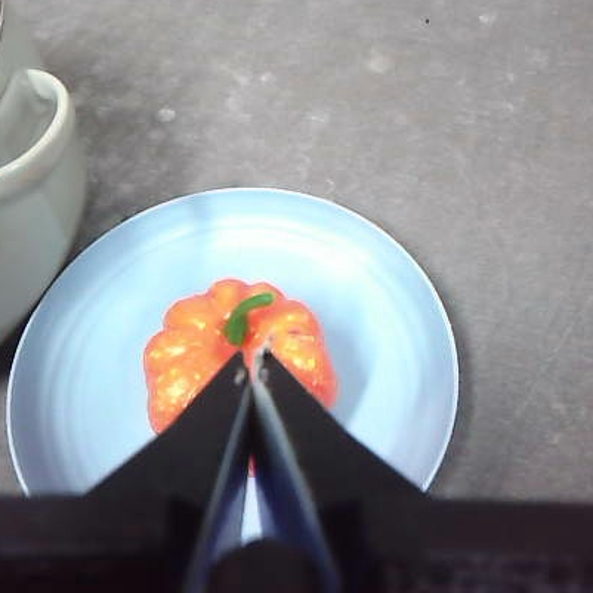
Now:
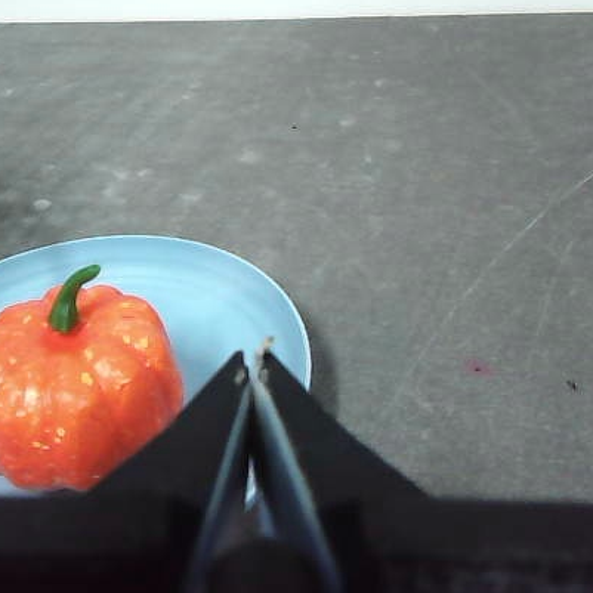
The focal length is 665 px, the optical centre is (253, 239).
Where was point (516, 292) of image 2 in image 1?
out of view
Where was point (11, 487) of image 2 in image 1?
hidden
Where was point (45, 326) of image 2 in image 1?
[218, 334]
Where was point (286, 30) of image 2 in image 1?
out of view
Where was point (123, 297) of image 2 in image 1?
[287, 309]
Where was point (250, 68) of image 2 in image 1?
out of view
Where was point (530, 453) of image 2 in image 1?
out of view
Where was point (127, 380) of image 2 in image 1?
hidden
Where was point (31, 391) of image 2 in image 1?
hidden
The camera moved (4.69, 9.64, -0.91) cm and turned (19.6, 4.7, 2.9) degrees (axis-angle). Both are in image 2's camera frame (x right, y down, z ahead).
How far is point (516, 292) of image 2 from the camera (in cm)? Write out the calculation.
Same point in image 1: out of view, so can't triangulate
Depth ≈ 32.8 cm
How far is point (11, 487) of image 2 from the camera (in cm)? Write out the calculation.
Same point in image 1: hidden, so can't triangulate
Depth ≈ 25.5 cm
